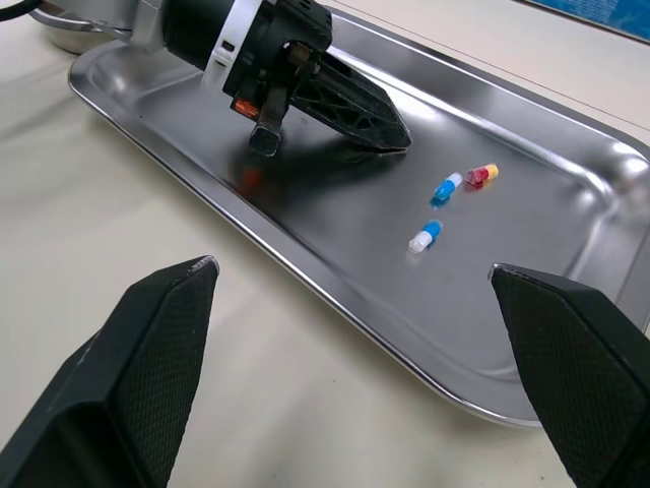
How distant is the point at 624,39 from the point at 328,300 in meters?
0.47

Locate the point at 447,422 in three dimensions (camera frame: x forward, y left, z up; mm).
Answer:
(135, -42, -61)

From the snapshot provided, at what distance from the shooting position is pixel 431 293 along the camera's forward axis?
0.556ft

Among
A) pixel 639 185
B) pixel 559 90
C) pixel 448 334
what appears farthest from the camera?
pixel 559 90

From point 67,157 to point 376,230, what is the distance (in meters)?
0.17

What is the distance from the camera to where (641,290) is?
6.10 inches

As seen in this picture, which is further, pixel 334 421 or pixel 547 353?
pixel 334 421

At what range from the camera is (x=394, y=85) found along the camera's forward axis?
0.945 feet

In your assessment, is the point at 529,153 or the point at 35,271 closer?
the point at 35,271

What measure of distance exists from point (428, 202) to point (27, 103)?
0.787 ft

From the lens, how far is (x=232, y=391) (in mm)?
136

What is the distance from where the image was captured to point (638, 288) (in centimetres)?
15.6

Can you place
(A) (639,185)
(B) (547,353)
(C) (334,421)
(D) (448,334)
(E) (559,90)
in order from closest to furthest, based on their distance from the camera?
(B) (547,353)
(C) (334,421)
(D) (448,334)
(A) (639,185)
(E) (559,90)

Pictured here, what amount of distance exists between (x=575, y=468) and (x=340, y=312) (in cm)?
7.8

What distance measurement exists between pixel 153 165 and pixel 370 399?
15.8 cm

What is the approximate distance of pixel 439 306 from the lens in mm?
165

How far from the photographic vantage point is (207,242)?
17.7cm

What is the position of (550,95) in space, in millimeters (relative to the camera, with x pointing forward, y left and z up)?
(301, -176, 116)

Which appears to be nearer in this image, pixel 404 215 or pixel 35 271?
pixel 35 271

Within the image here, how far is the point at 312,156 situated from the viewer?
0.737 ft

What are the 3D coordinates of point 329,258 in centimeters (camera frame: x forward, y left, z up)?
(17.6, -0.2, -0.6)

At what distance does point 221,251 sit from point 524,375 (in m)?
0.13

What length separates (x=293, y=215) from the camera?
19.3cm
